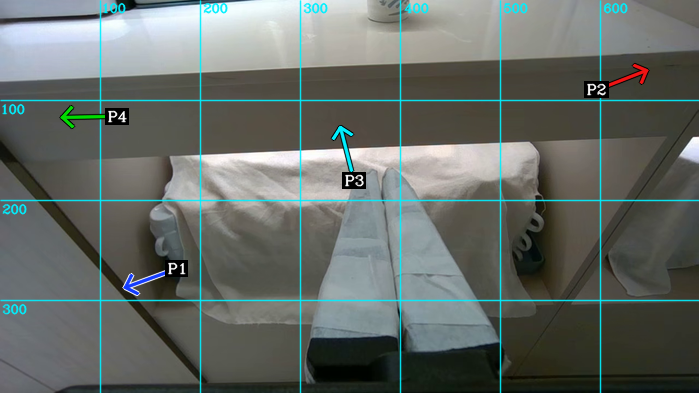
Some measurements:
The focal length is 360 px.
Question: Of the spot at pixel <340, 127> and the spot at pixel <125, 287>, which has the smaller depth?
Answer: spot at pixel <340, 127>

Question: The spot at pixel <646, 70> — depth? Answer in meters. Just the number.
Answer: 0.367

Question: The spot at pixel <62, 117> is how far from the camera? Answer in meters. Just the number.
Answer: 0.403

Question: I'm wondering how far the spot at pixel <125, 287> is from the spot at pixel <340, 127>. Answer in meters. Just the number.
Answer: 0.527

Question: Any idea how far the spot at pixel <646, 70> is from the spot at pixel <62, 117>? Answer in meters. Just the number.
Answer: 0.637

